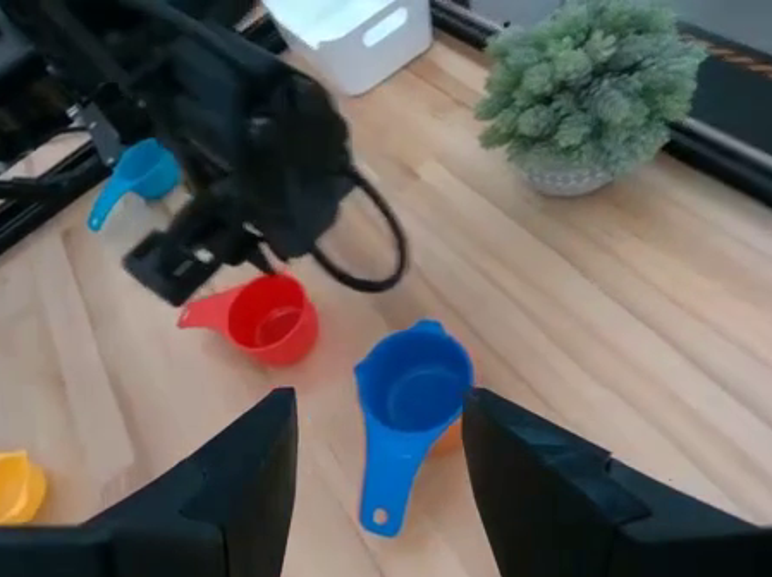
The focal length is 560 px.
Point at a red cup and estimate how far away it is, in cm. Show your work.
Position in the image: (260, 311)
Opposite edges: (216, 293), (317, 338)
Apparent size = √((317 − 216)² + (338 − 293)²) = 111 px
Physical size ≈ 10.1 cm
Depth = focal length × physical size / apparent size = 560 × 10.1 / 111 = 51.0 cm
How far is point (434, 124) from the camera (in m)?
0.587
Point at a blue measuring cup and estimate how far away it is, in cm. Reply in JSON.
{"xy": [413, 376], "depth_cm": 42.9}
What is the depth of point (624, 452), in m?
0.366
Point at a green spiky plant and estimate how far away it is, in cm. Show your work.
Position in the image: (592, 74)
Opposite edges: (490, 75), (692, 94)
Apparent size = √((692 − 490)² + (94 − 75)²) = 203 px
Physical size ≈ 14.1 cm
Depth = focal length × physical size / apparent size = 560 × 14.1 / 203 = 38.9 cm
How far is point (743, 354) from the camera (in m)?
0.371
